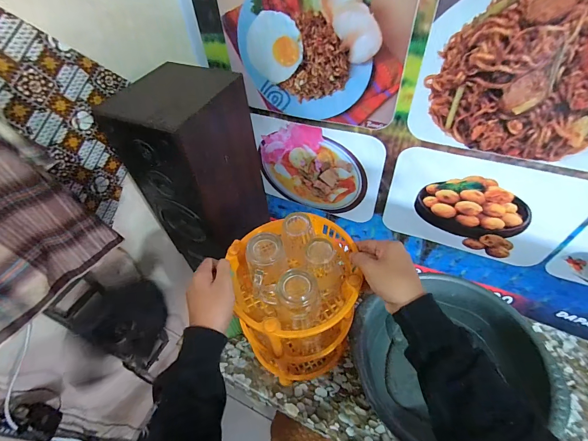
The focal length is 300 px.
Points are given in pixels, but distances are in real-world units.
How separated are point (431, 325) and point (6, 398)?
1.016 meters

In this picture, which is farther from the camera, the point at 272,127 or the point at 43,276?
the point at 272,127

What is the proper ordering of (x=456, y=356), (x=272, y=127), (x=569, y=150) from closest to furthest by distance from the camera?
(x=456, y=356), (x=569, y=150), (x=272, y=127)

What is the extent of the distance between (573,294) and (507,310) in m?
0.789

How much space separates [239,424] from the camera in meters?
1.272

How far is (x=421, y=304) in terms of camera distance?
1.261ft

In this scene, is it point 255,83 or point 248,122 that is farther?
point 255,83

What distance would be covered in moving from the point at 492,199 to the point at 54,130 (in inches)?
48.66

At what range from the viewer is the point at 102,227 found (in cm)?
73.9

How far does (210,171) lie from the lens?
0.805 meters

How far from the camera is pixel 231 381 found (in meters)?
0.727

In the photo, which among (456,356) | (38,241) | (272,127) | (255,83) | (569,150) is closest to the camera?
(456,356)

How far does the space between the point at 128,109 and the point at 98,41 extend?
0.239 meters

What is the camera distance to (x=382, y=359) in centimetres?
70.5

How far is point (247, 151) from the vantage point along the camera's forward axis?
0.920 meters

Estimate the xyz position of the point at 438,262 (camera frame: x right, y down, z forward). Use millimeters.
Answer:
(608, 177, 1278)

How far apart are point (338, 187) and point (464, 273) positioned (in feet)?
2.073

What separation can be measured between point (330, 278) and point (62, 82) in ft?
2.511

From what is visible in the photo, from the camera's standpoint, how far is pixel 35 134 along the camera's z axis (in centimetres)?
69.9

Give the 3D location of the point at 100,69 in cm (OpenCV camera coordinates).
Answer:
(-49.9, -39.1, 78.4)

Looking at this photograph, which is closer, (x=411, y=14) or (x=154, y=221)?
(x=411, y=14)

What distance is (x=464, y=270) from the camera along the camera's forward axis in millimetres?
1240

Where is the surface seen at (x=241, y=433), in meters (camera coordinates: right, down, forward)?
(-0.220, 0.884, 1.261)
